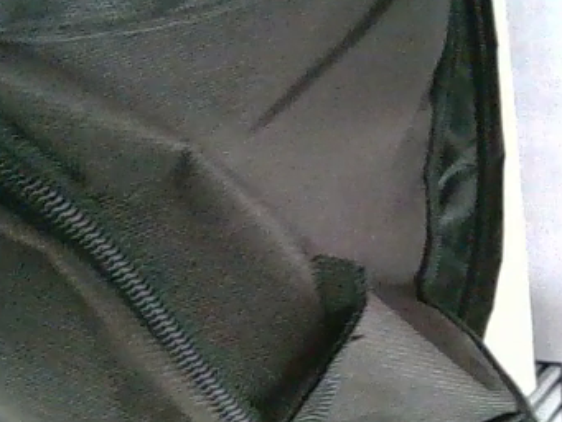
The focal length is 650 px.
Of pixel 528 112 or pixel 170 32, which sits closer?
pixel 170 32

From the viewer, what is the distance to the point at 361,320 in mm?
140

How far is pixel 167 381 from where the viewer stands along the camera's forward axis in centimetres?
13.0

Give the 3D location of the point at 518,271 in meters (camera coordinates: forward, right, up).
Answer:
(0.611, 0.222, -0.057)

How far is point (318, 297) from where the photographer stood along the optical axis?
13.9 centimetres

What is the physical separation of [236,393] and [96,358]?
0.106 ft

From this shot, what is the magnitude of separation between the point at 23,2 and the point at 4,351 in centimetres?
6.3

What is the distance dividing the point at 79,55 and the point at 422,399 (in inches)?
4.51

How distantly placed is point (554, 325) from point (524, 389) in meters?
0.125

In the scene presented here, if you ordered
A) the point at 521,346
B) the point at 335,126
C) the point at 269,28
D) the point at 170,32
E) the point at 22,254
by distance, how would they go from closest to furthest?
the point at 22,254
the point at 170,32
the point at 269,28
the point at 335,126
the point at 521,346

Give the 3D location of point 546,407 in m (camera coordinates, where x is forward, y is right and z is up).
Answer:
(0.664, 0.274, -0.203)

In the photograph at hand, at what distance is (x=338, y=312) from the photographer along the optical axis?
14.0 cm

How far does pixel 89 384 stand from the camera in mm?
119

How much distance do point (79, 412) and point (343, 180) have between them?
13.9 centimetres

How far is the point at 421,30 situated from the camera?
0.901 ft

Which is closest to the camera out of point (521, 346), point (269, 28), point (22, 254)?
point (22, 254)

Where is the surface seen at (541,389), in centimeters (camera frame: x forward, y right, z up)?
(65.9, 26.6, -18.3)

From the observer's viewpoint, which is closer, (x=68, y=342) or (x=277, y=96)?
(x=68, y=342)

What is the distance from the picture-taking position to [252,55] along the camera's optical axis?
0.595ft

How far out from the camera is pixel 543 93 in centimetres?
69.2

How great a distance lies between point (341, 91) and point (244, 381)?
120 mm

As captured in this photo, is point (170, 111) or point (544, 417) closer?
point (170, 111)

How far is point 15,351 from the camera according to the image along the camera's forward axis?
0.376 feet
